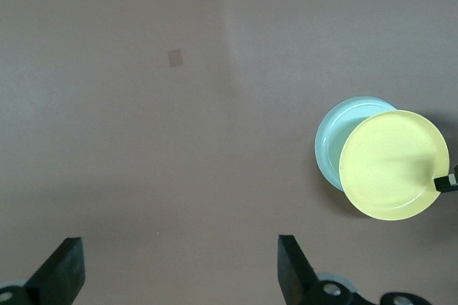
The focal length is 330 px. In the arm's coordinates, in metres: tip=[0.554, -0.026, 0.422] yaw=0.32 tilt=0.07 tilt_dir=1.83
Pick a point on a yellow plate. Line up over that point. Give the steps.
Yellow plate: at (393, 163)
Going straight down, the gripper lands at: (196, 147)
Offset right in the picture ~ 0.302 m
Offset up in the picture ~ -0.021 m
Picture right, in the arm's axes = (cos(yaw), sin(yaw)) = (cos(0.32), sin(0.32)) = (0.949, 0.315)
Picture up, in the arm's axes = (-sin(yaw), cos(yaw)) = (-0.315, 0.949)
Move = offset right * picture right + offset up * picture up = 0.302 * (0.949, 0.315) + (-0.021) * (-0.315, 0.949) = (0.293, 0.075) m
Goal = tip + move = (0.554, -0.026) + (0.293, 0.075) = (0.847, 0.049) m
Distance to move = sqrt(0.293**2 + 0.075**2) = 0.302 m
Lined up before the move (within 0.02 m)? 0.302 >= 0.02, so no
